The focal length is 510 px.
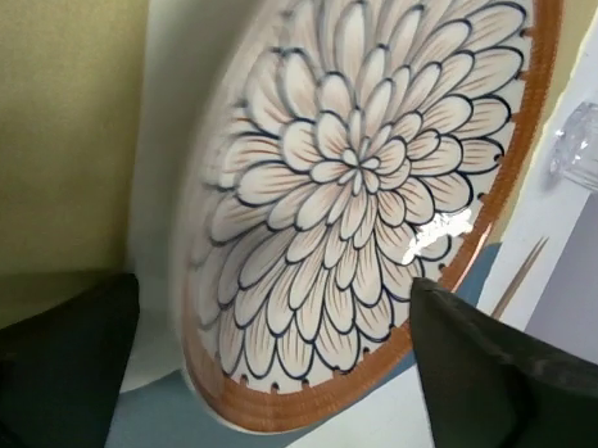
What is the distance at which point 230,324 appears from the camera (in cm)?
17.3

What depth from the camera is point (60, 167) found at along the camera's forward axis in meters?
0.120

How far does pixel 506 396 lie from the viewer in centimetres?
8.1

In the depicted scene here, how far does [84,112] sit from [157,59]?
0.075ft

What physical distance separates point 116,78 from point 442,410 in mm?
110

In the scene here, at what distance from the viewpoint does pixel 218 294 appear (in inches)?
6.42

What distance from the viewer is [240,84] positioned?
0.448 ft

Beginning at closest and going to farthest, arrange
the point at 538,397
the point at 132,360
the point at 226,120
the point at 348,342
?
the point at 538,397 → the point at 226,120 → the point at 132,360 → the point at 348,342

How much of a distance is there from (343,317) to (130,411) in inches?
3.80

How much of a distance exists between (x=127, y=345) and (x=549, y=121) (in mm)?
357

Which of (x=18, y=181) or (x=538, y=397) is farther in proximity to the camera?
(x=18, y=181)

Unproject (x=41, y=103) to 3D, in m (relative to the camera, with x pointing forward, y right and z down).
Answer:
(0.111, -0.058, -0.027)

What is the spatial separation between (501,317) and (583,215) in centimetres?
20.7

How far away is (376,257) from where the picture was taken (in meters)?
0.227

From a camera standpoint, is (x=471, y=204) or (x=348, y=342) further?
(x=471, y=204)

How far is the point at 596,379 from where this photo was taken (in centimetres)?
7.5

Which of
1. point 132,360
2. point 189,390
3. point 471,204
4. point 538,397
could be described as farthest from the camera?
point 471,204

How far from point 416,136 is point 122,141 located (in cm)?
12.2

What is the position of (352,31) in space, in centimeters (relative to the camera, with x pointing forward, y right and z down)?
(15.5, 1.6, -5.9)

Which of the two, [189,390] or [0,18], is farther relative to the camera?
[189,390]

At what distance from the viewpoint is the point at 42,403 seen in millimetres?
93

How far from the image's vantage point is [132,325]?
14.4cm

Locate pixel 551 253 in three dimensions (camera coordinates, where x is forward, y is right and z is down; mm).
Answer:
(598, 298, 35)
